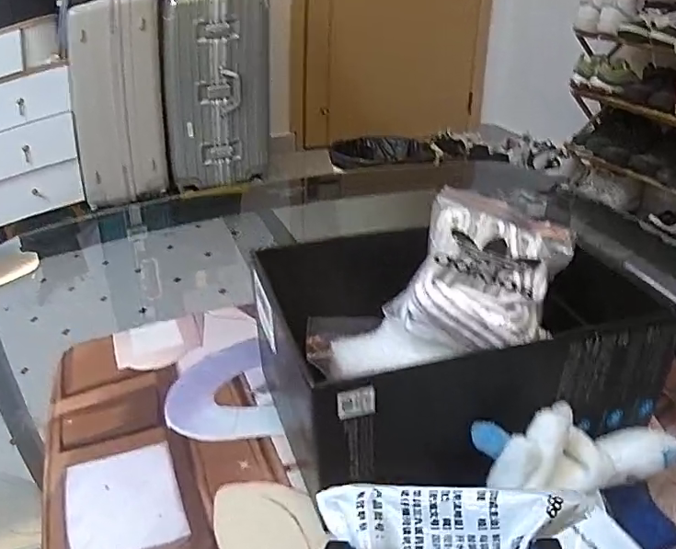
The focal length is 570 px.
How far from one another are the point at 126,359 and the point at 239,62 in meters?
1.635

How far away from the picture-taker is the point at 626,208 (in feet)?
5.908

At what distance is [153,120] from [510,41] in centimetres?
160.8

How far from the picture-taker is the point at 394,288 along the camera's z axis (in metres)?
0.311

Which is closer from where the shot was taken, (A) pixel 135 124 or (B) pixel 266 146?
(A) pixel 135 124

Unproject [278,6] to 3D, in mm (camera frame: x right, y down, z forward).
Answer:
(-289, -1133, 2188)

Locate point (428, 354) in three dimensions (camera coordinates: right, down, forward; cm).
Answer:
(3.7, 3.3, 23.1)

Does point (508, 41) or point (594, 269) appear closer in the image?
point (594, 269)

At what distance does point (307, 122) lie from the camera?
2.473 m

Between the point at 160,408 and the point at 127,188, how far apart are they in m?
1.718

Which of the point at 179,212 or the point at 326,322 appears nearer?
the point at 326,322

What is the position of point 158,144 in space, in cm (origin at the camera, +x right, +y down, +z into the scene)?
(-60.7, -45.5, 181.5)

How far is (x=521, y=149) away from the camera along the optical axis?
6.889 ft

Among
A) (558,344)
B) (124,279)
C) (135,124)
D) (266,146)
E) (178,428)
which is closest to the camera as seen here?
(558,344)

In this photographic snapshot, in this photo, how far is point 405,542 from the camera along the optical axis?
0.115m

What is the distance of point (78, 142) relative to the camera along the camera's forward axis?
170.2 cm

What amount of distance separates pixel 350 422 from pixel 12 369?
27.1cm

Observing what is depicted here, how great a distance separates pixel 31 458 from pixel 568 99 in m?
2.325

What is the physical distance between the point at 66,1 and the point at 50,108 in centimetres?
35.9

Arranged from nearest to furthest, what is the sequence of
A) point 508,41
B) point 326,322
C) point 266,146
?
point 326,322
point 266,146
point 508,41

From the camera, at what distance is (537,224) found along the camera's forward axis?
29.8cm

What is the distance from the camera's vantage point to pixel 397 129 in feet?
8.631

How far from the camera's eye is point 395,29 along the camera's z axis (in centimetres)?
239.7
